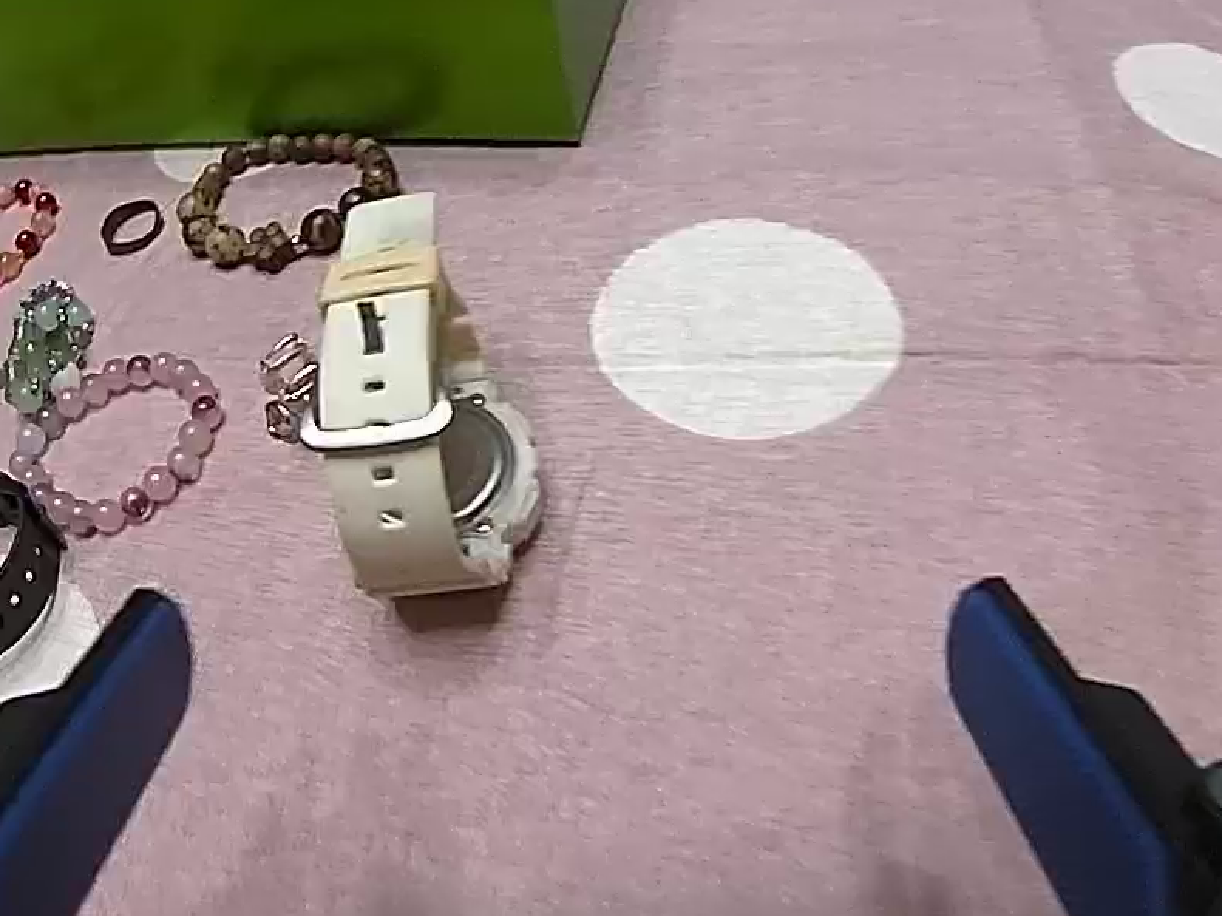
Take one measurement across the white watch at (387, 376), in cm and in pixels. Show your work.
True size ≈ 6.4 cm
Opposite edges: (338, 257), (476, 588)
Size in the image = √((476 − 338)² + (588 − 257)²) = 359 px
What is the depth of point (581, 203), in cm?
25.7
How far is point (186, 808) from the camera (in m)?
0.157
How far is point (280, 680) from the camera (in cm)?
17.5
